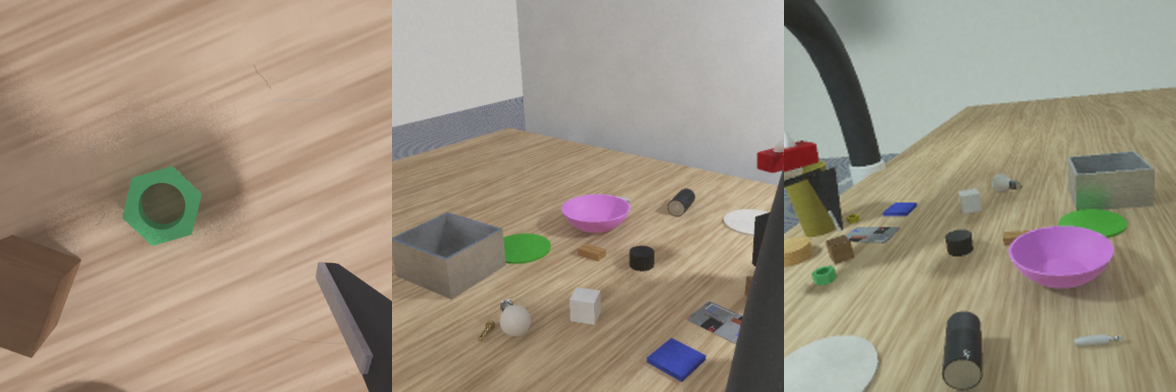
is pixel [373, 29] closer than 20 centimeters to the camera
Options: Yes | No
Answer: Yes
is the nut at pixel [150, 226] closer than 40 centimeters to the camera
Options: Yes | No
Answer: Yes
is the block at pixel [18, 294] closer than 7 centimeters to the camera
Options: Yes | No
Answer: No
is pixel [124, 248] closer than 20 centimeters to the camera
Options: Yes | No
Answer: Yes
is pixel [373, 260] closer than 20 centimeters to the camera
Options: No | Yes
Answer: Yes
is pixel [307, 76] closer than 20 centimeters to the camera
Options: Yes | No
Answer: Yes
